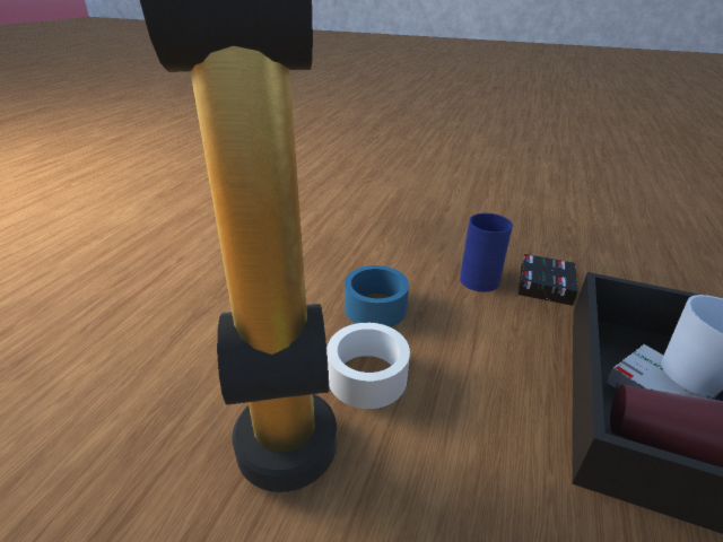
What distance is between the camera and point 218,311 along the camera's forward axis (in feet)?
2.245

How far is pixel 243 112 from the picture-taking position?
0.279 m

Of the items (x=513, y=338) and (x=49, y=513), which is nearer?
(x=49, y=513)

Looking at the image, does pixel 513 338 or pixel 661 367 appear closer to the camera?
pixel 661 367

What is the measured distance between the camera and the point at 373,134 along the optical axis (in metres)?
1.420

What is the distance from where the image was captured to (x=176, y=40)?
251 millimetres

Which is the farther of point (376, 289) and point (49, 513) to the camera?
point (376, 289)

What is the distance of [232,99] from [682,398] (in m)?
0.505

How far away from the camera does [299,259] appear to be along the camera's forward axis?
0.356m

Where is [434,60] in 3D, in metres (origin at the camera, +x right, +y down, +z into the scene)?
(0.420, -1.214, 2.603)

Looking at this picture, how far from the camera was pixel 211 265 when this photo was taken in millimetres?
787

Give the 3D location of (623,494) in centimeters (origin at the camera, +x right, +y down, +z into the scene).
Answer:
(25.6, 21.8, 44.2)

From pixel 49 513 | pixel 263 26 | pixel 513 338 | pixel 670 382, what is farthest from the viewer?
pixel 513 338

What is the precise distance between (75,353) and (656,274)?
0.919 meters

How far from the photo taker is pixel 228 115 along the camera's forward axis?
0.919 ft

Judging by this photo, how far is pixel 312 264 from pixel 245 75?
53.6 centimetres

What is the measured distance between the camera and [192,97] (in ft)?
5.867

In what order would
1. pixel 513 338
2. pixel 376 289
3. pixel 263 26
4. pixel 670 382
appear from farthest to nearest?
1. pixel 376 289
2. pixel 513 338
3. pixel 670 382
4. pixel 263 26

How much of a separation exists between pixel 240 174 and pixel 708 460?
50.3 centimetres

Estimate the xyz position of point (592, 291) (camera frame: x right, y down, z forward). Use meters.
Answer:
(0.313, 0.028, 0.611)

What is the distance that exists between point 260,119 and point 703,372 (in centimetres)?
53.3

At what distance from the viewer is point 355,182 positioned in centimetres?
110.3

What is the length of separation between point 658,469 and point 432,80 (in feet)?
6.646
